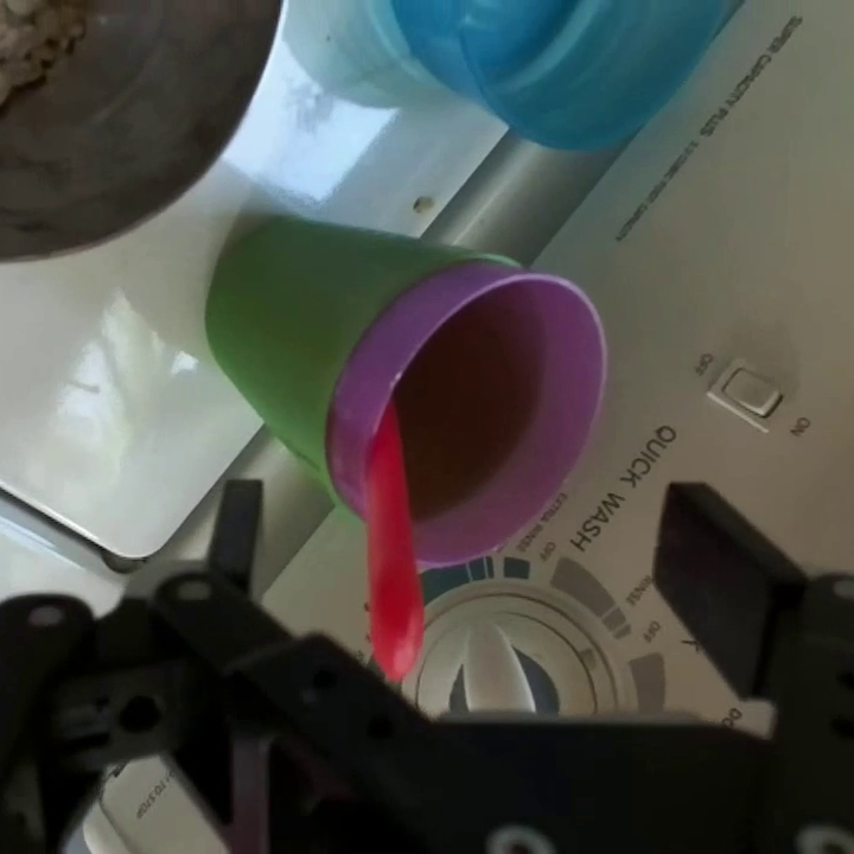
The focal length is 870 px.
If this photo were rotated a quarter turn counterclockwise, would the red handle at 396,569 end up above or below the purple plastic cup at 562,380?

Below

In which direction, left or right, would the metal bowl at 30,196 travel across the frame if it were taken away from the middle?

Left

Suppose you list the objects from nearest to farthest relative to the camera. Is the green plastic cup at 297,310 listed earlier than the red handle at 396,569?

No

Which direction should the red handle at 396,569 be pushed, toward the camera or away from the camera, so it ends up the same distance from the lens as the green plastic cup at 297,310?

Away from the camera

